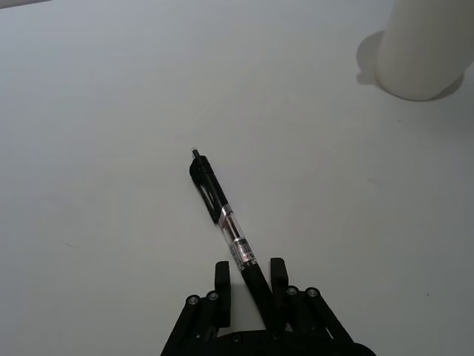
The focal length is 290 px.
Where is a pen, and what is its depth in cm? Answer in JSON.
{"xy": [201, 172], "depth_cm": 19.5}
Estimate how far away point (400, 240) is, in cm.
18.5
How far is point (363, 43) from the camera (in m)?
0.276
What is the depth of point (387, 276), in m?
0.175
